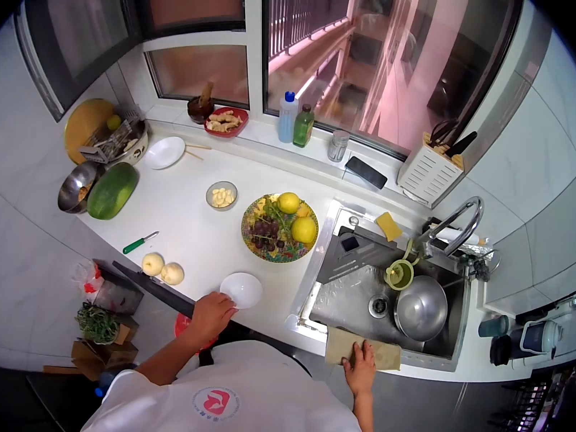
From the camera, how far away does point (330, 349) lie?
1.895ft

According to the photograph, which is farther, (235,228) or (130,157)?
(130,157)

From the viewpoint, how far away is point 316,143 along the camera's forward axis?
832mm

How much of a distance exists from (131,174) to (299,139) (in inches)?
29.38

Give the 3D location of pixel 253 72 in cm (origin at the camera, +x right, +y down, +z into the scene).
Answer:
(-12.1, -54.3, 69.8)

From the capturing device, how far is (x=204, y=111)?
83.9cm

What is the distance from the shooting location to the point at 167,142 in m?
0.908

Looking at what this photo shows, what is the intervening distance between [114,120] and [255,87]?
81.9 cm

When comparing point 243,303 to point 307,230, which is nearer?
point 243,303

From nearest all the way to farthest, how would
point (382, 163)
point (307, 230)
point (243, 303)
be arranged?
1. point (243, 303)
2. point (307, 230)
3. point (382, 163)

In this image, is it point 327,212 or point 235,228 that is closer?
point 235,228

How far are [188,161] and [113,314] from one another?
3.936 feet

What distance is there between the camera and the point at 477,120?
1.454 ft

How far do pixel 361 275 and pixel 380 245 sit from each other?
22.9 centimetres

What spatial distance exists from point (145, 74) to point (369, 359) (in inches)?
63.82

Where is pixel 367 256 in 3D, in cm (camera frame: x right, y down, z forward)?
(28.9, 14.5, 75.9)

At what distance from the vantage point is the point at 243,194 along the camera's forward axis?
79.5 cm

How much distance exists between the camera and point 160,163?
889 millimetres

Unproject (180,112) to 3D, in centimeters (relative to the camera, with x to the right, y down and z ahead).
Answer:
(-56.9, -56.5, 99.4)

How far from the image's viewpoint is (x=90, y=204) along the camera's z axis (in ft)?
2.122

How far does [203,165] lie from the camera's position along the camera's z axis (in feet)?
2.899

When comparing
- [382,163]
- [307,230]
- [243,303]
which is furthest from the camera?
[382,163]

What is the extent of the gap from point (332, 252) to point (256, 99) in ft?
2.166
